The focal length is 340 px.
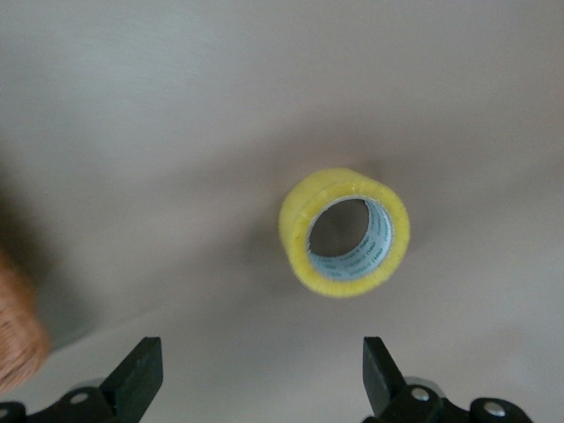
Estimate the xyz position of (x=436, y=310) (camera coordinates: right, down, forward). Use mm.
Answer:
(176, 111, 394)

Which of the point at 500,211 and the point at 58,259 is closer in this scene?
the point at 58,259

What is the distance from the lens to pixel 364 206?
0.34 meters

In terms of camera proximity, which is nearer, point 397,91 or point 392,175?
point 397,91

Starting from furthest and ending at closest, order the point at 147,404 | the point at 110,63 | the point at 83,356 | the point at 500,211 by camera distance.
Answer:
the point at 500,211 → the point at 83,356 → the point at 110,63 → the point at 147,404

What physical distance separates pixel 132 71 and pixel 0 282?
176 mm

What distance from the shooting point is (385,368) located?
121 millimetres

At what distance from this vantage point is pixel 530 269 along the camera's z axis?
1.324 feet

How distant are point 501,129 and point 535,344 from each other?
297mm

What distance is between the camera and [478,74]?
316 mm

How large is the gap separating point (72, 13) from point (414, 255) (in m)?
0.37

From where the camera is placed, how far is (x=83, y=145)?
0.879 ft

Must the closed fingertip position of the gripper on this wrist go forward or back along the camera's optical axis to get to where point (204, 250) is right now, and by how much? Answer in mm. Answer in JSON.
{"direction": "forward", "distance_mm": 151}

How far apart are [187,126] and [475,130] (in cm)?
27.3

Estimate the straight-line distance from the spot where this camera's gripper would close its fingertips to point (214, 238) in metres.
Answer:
0.16

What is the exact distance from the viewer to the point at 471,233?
1.216ft

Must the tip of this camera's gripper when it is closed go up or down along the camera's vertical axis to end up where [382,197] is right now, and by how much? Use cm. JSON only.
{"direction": "up", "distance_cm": 7.7}

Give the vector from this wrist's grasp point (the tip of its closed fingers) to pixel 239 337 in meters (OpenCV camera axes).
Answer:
(-0.036, 0.064, 0.186)

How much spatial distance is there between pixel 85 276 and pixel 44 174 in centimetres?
9.2

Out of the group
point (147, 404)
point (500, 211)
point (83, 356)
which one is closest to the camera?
point (147, 404)

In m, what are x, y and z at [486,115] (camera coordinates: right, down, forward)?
(0.196, -0.097, 0.330)

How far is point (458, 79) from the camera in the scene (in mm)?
314

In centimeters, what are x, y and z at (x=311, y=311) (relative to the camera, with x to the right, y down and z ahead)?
(2.8, 10.1, 35.8)

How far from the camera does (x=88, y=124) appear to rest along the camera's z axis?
26.4 centimetres

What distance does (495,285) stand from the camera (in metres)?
0.40

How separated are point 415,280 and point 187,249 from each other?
24.5 centimetres

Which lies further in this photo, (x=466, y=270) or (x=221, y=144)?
(x=466, y=270)
